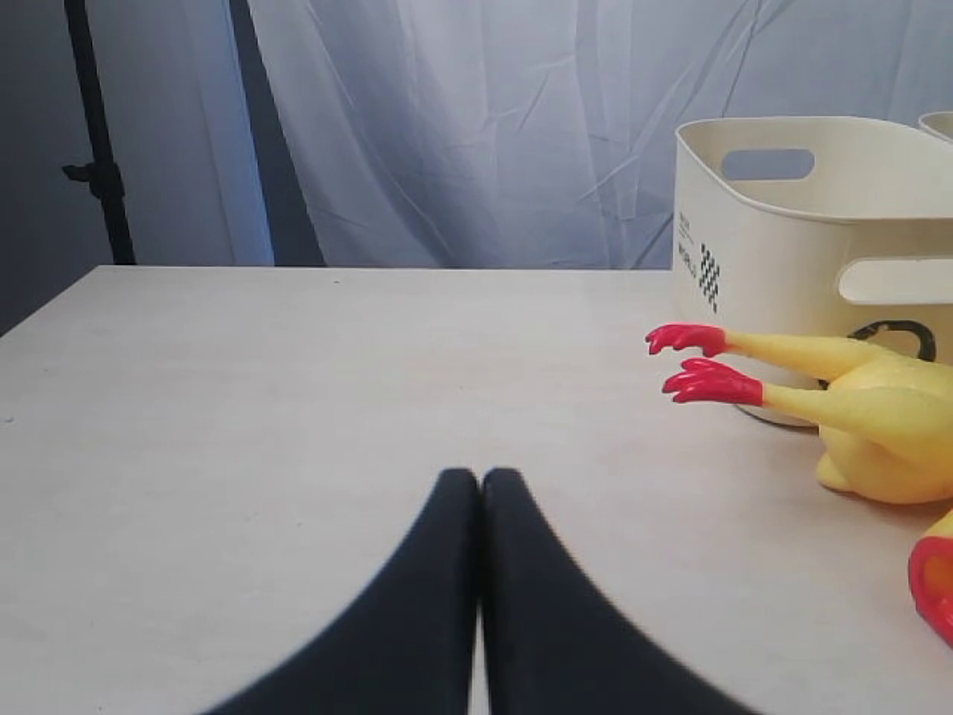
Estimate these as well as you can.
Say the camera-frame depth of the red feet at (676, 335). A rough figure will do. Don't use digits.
Three hundred ninety-one millimetres.

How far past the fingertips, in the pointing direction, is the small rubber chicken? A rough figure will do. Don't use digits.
Two hundred fourteen millimetres.

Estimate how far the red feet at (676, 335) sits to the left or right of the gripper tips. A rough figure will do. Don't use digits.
One hundred six millimetres to the right.

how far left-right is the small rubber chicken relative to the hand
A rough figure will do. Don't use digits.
One hundred ninety-two millimetres to the right.

